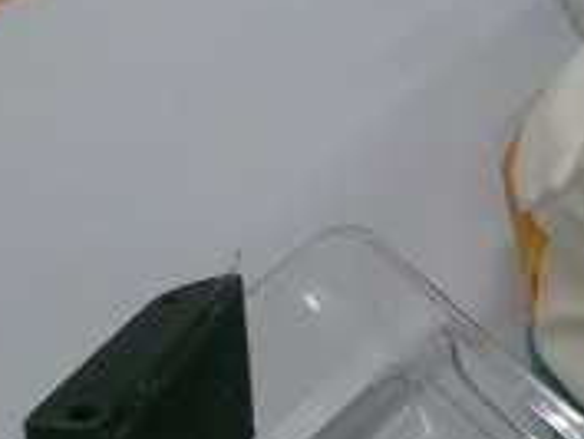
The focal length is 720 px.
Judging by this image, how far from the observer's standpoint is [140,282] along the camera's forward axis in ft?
0.935

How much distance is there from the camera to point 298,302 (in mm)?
258

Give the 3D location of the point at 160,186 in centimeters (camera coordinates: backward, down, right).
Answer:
(-31.2, -1.3, -5.2)

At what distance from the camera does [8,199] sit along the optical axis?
331 millimetres

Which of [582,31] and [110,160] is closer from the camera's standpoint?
[582,31]

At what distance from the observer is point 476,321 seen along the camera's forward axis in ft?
0.768

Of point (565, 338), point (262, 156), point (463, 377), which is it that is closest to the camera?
point (565, 338)

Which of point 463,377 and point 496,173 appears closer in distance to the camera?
point 463,377

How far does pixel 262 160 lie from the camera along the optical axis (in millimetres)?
305

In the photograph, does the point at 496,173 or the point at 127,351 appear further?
the point at 496,173

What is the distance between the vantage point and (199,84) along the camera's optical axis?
1.127ft

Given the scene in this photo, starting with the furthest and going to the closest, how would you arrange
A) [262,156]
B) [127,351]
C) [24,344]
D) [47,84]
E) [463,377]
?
[47,84] → [262,156] → [24,344] → [463,377] → [127,351]

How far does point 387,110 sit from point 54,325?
153mm

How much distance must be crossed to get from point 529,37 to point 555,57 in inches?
0.68

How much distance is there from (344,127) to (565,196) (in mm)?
148

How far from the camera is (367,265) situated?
26.0cm

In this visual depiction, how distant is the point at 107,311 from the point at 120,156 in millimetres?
77

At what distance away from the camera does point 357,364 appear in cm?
23.8

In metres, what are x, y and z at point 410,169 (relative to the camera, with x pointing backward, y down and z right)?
(-0.281, -0.019, 0.047)

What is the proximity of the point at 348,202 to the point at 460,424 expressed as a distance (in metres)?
0.101

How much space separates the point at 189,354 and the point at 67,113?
292 millimetres

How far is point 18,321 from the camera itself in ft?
0.953

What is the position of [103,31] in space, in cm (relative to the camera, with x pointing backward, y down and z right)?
(-38.5, -9.1, -8.8)
